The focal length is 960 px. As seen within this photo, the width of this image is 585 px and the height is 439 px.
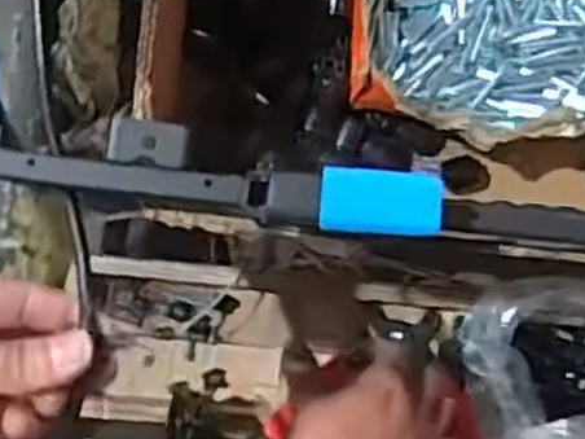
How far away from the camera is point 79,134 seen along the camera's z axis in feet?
1.575

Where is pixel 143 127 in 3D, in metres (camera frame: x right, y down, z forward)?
(-0.068, -0.042, 0.448)

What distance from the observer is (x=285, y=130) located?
24.37 inches

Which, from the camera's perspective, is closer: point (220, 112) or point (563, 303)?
point (220, 112)

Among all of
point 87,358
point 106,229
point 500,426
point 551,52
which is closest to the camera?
point 87,358

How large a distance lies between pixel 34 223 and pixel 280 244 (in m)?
0.791

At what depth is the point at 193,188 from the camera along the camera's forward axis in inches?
17.75

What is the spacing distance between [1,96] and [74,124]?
36mm

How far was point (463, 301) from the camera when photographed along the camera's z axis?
767mm

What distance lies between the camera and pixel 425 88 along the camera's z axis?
0.597 meters

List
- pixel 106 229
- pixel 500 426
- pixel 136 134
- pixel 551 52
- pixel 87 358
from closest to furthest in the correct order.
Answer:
pixel 87 358 → pixel 136 134 → pixel 551 52 → pixel 500 426 → pixel 106 229

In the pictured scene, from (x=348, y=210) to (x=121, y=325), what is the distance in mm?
431

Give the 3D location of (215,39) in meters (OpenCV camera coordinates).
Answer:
(-0.050, -0.117, 0.631)

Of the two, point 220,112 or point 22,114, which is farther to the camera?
point 220,112

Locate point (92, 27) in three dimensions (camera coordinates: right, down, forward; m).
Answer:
(-0.098, -0.094, 0.481)

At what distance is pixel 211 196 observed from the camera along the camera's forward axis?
451mm

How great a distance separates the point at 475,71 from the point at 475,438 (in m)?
0.305

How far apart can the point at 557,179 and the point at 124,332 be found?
375 millimetres

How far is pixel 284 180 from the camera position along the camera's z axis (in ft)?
1.390

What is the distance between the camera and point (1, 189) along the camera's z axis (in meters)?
0.477

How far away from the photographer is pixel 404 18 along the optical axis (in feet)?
1.980

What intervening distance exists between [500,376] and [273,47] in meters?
0.314

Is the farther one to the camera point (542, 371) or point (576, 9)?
point (542, 371)
